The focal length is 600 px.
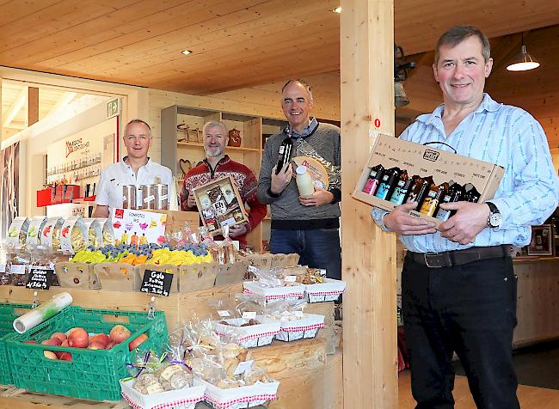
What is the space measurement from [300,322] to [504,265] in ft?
2.76

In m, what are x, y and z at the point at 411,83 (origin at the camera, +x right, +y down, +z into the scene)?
(2.01, -1.84, 9.15)

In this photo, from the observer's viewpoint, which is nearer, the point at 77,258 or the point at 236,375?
the point at 236,375

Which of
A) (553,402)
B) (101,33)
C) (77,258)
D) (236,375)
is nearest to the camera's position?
(236,375)

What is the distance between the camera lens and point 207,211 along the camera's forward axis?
11.0ft

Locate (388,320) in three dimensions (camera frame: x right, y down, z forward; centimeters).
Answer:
(50, 53, 274)

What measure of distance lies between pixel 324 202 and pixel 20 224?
153cm

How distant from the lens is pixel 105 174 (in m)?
3.57

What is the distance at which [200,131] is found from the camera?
718 cm

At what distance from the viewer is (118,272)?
2352mm

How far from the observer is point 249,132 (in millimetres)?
7555

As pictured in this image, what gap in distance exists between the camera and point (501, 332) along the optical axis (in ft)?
6.22

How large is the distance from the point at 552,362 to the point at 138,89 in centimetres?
506

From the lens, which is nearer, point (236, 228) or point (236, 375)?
point (236, 375)

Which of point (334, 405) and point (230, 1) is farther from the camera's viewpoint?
point (230, 1)

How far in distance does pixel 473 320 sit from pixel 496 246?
249mm

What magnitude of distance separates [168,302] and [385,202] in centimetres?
89

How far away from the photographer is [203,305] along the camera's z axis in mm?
2385

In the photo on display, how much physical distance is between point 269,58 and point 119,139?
7.32 ft

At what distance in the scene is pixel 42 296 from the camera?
100 inches

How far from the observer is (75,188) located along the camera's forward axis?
8570mm

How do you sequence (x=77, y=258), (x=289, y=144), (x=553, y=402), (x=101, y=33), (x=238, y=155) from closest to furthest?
(x=77, y=258)
(x=289, y=144)
(x=553, y=402)
(x=101, y=33)
(x=238, y=155)

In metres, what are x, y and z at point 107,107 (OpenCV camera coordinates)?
(-2.15, -1.20, 7.48)
